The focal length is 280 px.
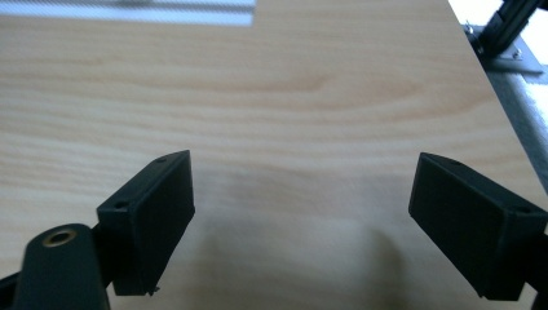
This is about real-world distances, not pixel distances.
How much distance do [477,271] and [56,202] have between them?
150mm

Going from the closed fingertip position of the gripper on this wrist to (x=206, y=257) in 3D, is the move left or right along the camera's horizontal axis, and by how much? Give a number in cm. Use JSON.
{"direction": "left", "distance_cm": 3.4}

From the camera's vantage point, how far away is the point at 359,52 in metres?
0.173

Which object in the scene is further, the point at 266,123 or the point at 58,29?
the point at 58,29

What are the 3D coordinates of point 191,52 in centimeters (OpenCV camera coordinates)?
(-5.0, -6.3, 17.3)

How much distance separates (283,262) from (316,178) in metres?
0.039

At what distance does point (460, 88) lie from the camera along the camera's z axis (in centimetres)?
15.6

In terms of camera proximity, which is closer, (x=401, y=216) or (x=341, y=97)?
(x=401, y=216)

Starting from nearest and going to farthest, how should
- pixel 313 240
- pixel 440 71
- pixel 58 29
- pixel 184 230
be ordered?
pixel 184 230 → pixel 313 240 → pixel 440 71 → pixel 58 29

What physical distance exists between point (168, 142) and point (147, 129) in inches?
0.56

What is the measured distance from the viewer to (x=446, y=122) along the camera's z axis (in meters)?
0.143

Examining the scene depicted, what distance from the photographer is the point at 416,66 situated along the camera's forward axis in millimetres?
166

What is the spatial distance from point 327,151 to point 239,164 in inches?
1.62

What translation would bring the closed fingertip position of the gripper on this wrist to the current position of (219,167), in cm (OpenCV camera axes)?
(-3.3, -0.1, 1.5)

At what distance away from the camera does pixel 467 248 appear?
0.071 metres

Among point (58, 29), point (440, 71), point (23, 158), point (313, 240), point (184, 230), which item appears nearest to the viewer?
point (184, 230)

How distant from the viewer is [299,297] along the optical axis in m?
0.098

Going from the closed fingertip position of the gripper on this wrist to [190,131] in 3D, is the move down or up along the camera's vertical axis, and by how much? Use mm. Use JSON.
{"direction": "up", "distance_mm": 18}

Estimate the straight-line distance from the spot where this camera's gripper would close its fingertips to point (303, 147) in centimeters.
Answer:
2.3

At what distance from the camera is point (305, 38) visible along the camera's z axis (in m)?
0.181

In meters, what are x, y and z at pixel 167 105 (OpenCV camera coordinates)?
(-0.056, -0.026, 0.148)

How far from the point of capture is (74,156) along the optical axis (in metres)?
0.130

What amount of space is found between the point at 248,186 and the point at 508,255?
87 mm

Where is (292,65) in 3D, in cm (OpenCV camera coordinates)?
(1.1, -5.3, 16.6)

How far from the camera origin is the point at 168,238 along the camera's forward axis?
76 mm

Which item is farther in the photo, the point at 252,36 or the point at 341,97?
the point at 252,36

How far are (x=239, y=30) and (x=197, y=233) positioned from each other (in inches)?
5.35
